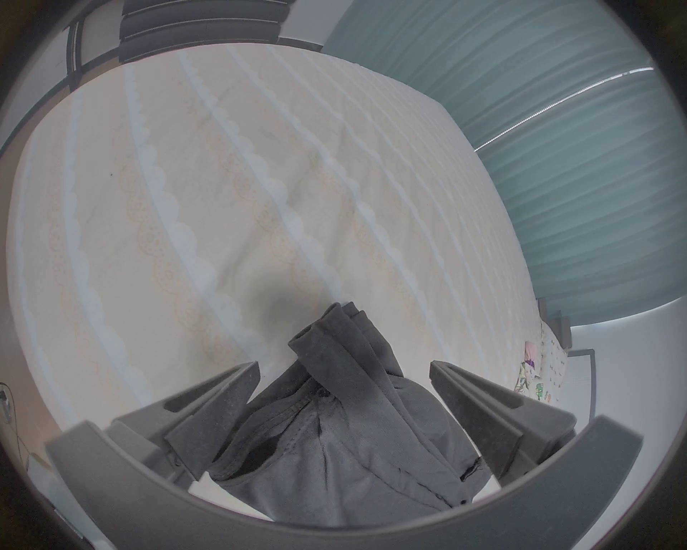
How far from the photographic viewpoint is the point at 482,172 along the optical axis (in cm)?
64.9

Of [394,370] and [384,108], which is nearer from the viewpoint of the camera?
[394,370]

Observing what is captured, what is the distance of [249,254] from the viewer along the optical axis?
0.401 feet

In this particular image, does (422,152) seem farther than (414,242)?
Yes

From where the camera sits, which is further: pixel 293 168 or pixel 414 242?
pixel 414 242

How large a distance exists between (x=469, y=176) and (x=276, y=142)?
23.43 inches

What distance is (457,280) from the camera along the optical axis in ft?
0.85

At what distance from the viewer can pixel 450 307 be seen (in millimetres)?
235

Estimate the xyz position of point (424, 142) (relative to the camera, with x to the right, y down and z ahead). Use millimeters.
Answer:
(188, -301, 343)

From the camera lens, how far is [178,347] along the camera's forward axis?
0.09 m

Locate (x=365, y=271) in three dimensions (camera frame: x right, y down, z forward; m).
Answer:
(0.021, -0.003, 0.171)

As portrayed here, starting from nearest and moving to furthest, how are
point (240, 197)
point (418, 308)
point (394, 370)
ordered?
point (240, 197) → point (394, 370) → point (418, 308)

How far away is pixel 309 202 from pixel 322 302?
0.284ft

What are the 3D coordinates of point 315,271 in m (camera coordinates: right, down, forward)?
(-0.021, -0.003, 0.146)

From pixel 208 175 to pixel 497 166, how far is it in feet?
5.07

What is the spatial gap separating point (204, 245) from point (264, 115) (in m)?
0.16

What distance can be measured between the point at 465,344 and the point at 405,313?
0.15m

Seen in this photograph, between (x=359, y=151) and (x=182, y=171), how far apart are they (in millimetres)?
196

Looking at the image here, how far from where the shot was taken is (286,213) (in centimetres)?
14.2

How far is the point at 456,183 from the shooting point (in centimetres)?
36.7

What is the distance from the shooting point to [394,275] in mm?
190

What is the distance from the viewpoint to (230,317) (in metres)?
0.11

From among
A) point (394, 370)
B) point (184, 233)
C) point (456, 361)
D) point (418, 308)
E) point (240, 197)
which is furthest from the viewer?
point (456, 361)
